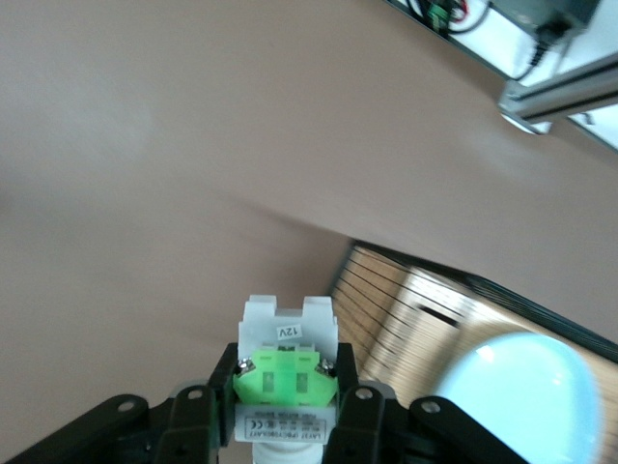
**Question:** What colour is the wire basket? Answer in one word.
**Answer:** Black

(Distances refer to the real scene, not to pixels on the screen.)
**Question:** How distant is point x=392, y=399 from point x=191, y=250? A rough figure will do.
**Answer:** It comes to 36 cm.

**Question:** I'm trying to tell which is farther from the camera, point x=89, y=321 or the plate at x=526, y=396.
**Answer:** Farther: point x=89, y=321

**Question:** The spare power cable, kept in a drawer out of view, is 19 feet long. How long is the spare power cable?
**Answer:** The spare power cable is 19 feet long.

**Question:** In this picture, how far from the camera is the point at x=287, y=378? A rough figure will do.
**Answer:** I'd estimate 13 cm.

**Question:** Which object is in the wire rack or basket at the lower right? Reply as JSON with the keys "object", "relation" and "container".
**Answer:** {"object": "round pale blue object", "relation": "in", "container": "wire basket"}

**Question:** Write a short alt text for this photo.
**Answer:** A robot gripper holds a white and green part above a plain surface, near a black wire basket with a round, pale blue object.

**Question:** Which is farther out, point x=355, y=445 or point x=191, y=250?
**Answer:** Point x=191, y=250 is the farther one.

